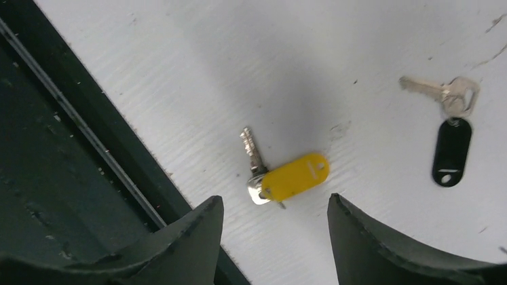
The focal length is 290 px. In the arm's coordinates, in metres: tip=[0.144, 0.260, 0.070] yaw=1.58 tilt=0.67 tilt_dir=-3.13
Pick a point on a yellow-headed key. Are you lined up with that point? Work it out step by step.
Yellow-headed key: at (301, 174)
Spot straight below the gripper: (276, 176)
Gap right in the picture ≈ 0.018 m
Gap up in the picture ≈ 0.001 m
Picture right, in the arm's axes = (cos(yaw), sin(yaw)) = (cos(1.58), sin(1.58)) = (-0.009, 1.000)
Picture up, in the arm's axes = (-sin(yaw), cos(yaw)) = (-1.000, -0.009)
Move = gap right * picture right + gap up * picture up = 0.018 * (-0.009, 1.000) + 0.001 * (-1.000, -0.009) = (-0.001, 0.018) m
Goal = tip + move = (0.144, 0.260) + (-0.001, 0.018) = (0.143, 0.278) m
Length of the move = sqrt((-0.001)^2 + 0.018^2) = 0.018 m
Lined up (within 0.02 m)? 0.018 < 0.02, so yes
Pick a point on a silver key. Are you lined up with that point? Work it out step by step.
Silver key: at (449, 94)
Spot straight below the gripper: (276, 176)
Gap right in the picture ≈ 0.114 m
Gap up in the picture ≈ 0.054 m
Picture right, in the arm's axes = (cos(yaw), sin(yaw)) = (cos(1.58), sin(1.58)) = (-0.009, 1.000)
Picture up, in the arm's axes = (-sin(yaw), cos(yaw)) = (-1.000, -0.009)
Move = gap right * picture right + gap up * picture up = 0.114 * (-0.009, 1.000) + 0.054 * (-1.000, -0.009) = (-0.055, 0.114) m
Goal = tip + move = (0.144, 0.260) + (-0.055, 0.114) = (0.089, 0.374) m
Length of the move = sqrt((-0.055)^2 + 0.114^2) = 0.127 m
Lined up (within 0.02 m)? 0.127 >= 0.02, so no
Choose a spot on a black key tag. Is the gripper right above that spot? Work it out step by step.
Black key tag: at (455, 131)
Spot straight below the gripper: (276, 176)
Gap right in the picture ≈ 0.119 m
Gap up in the picture ≈ 0.030 m
Picture right, in the arm's axes = (cos(yaw), sin(yaw)) = (cos(1.58), sin(1.58)) = (-0.009, 1.000)
Picture up, in the arm's axes = (-sin(yaw), cos(yaw)) = (-1.000, -0.009)
Move = gap right * picture right + gap up * picture up = 0.119 * (-0.009, 1.000) + 0.030 * (-1.000, -0.009) = (-0.031, 0.119) m
Goal = tip + move = (0.144, 0.260) + (-0.031, 0.119) = (0.113, 0.379) m
Length of the move = sqrt((-0.031)^2 + 0.119^2) = 0.123 m
Lined up (within 0.02 m)? 0.123 >= 0.02, so no
